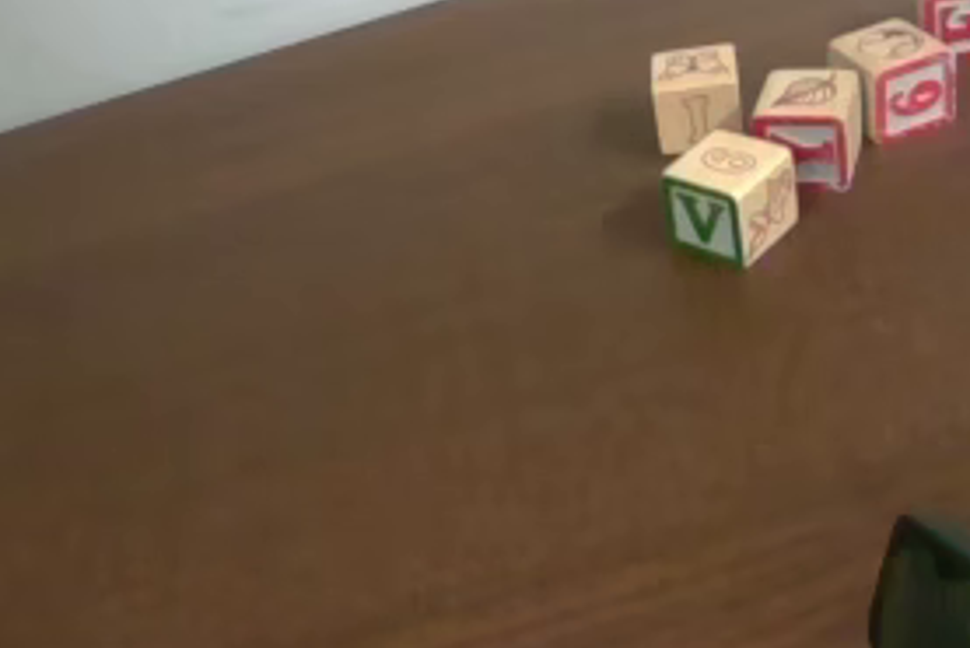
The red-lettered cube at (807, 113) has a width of 0.033 m.
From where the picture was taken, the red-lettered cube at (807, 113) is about 0.375 m away.
